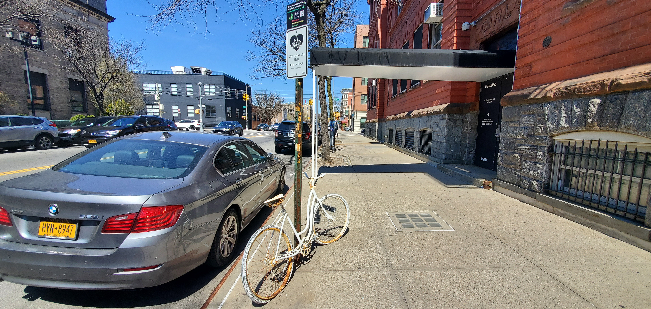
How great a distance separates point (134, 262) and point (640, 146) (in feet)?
19.1

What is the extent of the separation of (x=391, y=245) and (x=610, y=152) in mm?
3543

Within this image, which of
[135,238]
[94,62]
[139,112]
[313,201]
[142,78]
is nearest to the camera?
[135,238]

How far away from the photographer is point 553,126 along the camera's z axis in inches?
174

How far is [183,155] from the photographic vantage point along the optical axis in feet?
10.1

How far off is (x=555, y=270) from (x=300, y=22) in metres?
3.83

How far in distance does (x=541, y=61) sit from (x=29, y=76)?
29.4 meters

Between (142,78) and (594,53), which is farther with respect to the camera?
(142,78)

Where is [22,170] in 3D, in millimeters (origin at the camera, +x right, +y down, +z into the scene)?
(-8433, 458, 7340)

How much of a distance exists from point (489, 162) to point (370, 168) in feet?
11.6

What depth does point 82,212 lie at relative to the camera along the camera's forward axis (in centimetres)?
205

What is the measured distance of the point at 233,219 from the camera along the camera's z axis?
10.4 ft

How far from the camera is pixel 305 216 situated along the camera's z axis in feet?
15.0

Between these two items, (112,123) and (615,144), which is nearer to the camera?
(615,144)

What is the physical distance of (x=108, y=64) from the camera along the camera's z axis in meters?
19.3

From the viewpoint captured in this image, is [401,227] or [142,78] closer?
[401,227]

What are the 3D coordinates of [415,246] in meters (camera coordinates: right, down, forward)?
(1.15, 1.18, 3.36)

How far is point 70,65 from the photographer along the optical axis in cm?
1986

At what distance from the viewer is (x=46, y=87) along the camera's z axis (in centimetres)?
2170

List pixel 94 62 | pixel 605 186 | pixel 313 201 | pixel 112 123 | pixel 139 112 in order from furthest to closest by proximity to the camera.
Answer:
pixel 139 112
pixel 94 62
pixel 112 123
pixel 605 186
pixel 313 201

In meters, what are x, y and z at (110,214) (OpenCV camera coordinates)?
(-1.67, 0.46, 2.05)

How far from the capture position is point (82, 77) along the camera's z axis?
21.5m

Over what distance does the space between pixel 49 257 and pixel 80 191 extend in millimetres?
517
